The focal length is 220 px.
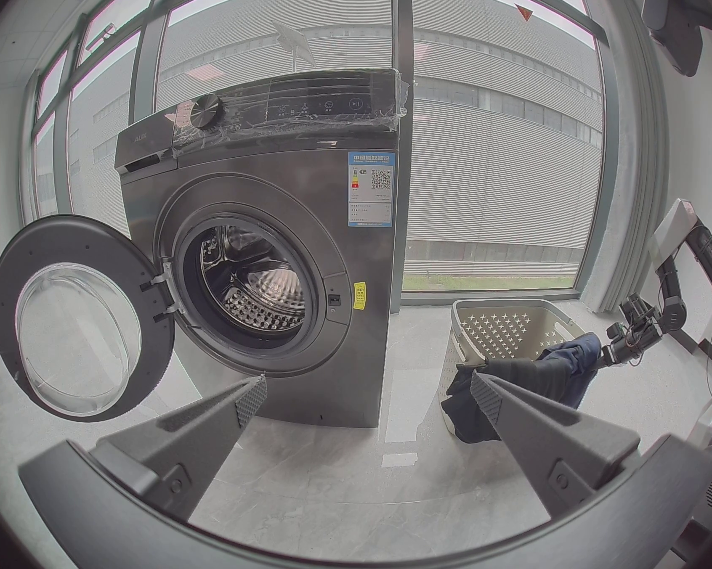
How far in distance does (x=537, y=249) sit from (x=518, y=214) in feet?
0.985

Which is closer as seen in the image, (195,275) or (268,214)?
(268,214)

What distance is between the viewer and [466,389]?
16.41 inches

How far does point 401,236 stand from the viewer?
96.9 cm

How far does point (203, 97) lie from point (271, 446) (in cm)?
82.8

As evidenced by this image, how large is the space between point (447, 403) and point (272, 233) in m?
0.510

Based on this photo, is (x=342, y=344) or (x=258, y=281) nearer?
(x=342, y=344)

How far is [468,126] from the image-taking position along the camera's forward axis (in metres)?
0.841

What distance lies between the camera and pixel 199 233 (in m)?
0.346

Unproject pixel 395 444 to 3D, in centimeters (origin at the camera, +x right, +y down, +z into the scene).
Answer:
(11.1, 46.9, 55.3)

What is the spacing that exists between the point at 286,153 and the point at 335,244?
156mm

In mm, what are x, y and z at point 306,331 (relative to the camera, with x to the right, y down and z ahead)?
(-100, 94, 430)

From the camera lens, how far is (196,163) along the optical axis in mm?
284

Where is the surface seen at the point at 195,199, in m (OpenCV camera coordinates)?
(-0.286, -0.144, 0.318)

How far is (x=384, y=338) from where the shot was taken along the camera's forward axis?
42.3 cm

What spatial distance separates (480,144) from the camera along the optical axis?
0.877 meters

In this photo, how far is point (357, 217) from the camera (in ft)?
1.037

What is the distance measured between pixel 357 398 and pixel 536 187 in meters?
1.398

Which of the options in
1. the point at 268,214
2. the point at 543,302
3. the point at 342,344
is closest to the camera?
the point at 268,214

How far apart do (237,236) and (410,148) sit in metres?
0.752

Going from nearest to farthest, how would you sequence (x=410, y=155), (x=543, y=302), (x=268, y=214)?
(x=268, y=214), (x=543, y=302), (x=410, y=155)

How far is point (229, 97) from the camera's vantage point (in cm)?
23.7
